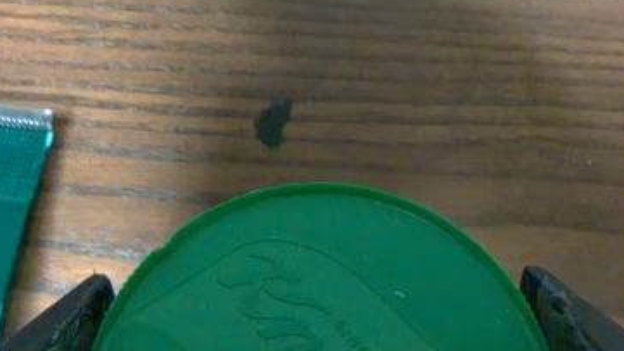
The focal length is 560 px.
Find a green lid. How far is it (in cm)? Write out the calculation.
Location: (320, 315)
Edge pixels: (113, 308), (528, 308)
Size in the image = 528 - 113 = 415 px
Actual size ≈ 5.8 cm
Depth = focal length × actual size / size in the image = 560 × 5.8 / 415 = 7.8 cm
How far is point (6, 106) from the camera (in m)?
0.156
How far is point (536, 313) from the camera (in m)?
0.080
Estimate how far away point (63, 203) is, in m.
0.161
